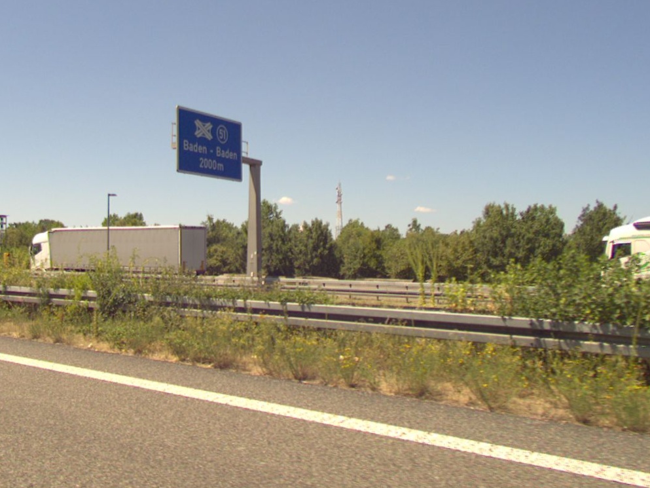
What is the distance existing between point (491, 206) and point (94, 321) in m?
43.9

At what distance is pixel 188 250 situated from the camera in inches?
1612

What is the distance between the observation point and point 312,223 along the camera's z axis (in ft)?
173

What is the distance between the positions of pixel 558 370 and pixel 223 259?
49.5 meters

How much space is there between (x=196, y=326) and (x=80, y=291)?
3.67 meters

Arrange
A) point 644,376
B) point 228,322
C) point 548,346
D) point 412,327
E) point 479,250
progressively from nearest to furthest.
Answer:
point 644,376
point 548,346
point 412,327
point 228,322
point 479,250

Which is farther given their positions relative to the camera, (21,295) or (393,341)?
(21,295)

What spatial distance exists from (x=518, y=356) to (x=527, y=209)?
37795 millimetres

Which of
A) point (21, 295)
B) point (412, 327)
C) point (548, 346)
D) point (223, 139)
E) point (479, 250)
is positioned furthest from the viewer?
point (479, 250)

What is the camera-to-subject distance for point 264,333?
8574 millimetres

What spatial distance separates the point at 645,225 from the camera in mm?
32633

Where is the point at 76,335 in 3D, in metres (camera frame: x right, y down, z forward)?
(-4.24, 1.52, 10.66)

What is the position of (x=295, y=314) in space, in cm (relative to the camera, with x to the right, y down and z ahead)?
(-41, 92, 894)

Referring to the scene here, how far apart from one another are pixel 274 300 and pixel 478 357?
3047mm

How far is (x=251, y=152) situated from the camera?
32.8 m

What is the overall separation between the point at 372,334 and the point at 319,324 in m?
0.76

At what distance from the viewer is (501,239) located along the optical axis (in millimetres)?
42933

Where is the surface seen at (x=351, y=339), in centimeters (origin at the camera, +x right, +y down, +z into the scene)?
(30, 115, 829)

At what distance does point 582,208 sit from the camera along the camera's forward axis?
136 ft

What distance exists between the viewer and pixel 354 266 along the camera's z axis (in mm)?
49156

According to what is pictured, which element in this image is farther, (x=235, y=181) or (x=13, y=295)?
(x=235, y=181)

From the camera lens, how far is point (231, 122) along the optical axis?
106 feet

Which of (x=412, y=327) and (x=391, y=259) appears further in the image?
(x=391, y=259)
